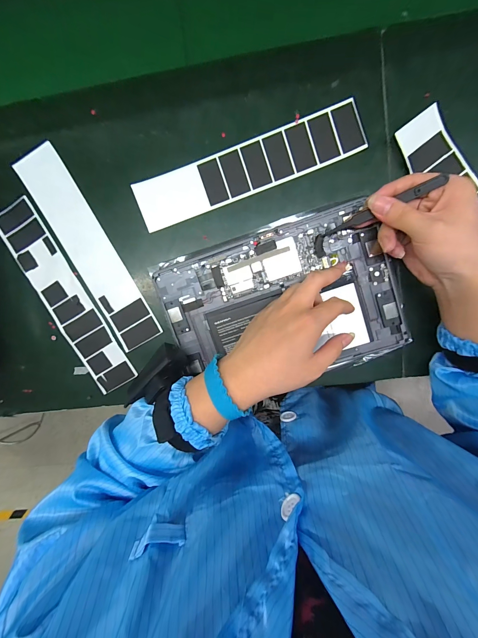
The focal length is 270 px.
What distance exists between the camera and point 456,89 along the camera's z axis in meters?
0.290

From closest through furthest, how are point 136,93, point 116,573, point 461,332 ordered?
point 116,573
point 461,332
point 136,93

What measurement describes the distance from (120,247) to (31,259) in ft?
0.399

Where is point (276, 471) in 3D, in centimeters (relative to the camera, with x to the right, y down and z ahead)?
(3.4, 13.8, 23.9)

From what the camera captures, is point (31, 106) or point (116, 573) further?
point (31, 106)

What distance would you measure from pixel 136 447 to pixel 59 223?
290 millimetres

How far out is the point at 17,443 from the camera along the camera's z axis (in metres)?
1.164

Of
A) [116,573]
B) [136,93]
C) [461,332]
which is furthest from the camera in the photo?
[136,93]

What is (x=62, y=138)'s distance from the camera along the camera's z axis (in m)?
0.332

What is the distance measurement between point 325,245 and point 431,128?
0.550 feet

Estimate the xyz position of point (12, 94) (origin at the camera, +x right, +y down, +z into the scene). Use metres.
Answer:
(-0.301, -0.297, 0.364)

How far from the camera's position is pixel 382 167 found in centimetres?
30.9

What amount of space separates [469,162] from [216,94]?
29.2cm

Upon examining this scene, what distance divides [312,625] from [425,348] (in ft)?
0.972

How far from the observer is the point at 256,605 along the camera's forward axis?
15.4cm

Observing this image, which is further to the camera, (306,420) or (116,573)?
(306,420)

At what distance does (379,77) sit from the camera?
0.299m

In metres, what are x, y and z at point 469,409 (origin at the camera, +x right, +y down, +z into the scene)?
(0.261, 0.104, 0.302)

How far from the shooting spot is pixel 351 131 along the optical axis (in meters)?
0.302

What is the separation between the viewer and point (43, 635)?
0.505 ft

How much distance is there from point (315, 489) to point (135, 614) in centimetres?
14.2

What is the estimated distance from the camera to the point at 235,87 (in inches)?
12.07

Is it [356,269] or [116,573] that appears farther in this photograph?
[356,269]
